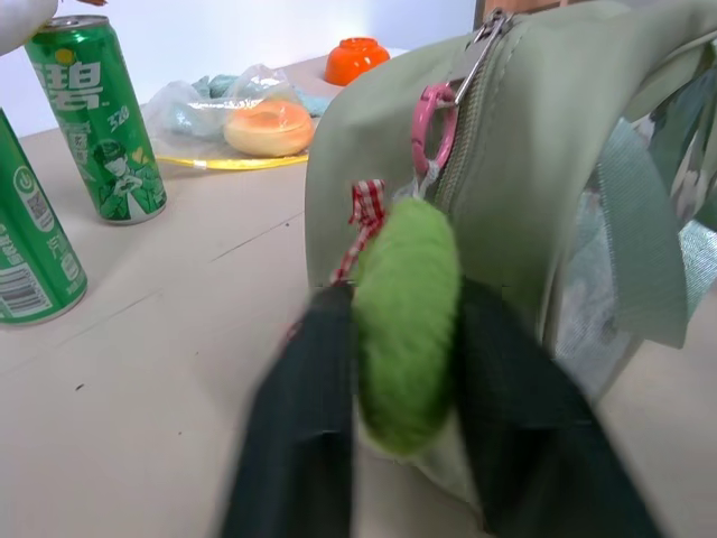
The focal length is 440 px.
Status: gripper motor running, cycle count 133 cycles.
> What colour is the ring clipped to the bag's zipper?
Pink
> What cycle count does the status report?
The status reports a cycle count of 133 cycles.
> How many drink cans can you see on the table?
There are two drink cans.
> Which is closer: the point at (x=319, y=90), the point at (x=71, y=288)?
The point at (x=71, y=288)
> Relative to the soft green plush keychain near (x=406, y=318), how far back does the point at (x=222, y=194) sit? [cm] No need to be exact.
31 centimeters
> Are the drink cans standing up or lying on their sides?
Standing upright
